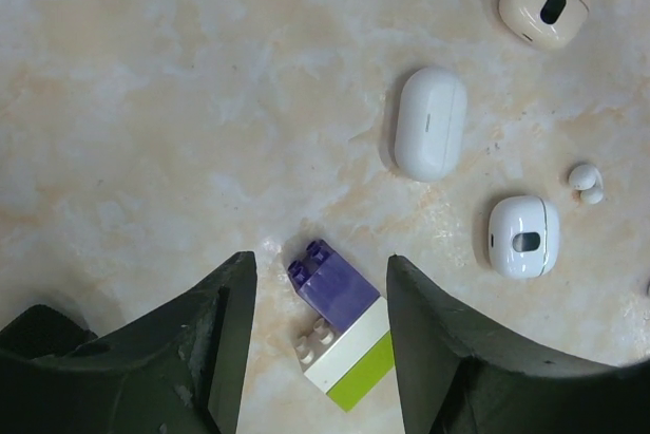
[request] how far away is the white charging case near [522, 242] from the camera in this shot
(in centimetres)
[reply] 28.4
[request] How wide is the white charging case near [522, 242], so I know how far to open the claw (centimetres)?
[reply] 4.5
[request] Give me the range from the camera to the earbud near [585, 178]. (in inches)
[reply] 11.8
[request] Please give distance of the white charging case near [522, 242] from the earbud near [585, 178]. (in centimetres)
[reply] 6.6
